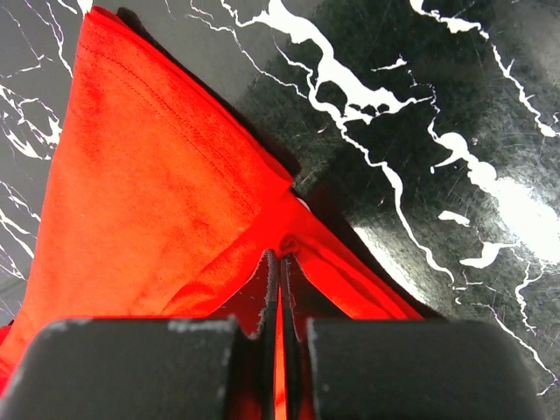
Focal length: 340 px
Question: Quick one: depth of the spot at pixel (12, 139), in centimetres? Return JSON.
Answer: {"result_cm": 22.3}

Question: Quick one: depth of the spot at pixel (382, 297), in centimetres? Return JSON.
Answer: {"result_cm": 16.2}

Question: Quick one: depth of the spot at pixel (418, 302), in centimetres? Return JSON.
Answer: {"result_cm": 15.9}

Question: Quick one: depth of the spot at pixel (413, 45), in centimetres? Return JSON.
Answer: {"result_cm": 11.5}

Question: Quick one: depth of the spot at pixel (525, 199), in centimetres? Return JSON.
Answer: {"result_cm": 12.2}

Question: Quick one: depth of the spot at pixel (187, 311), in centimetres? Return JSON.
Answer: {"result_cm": 22.4}

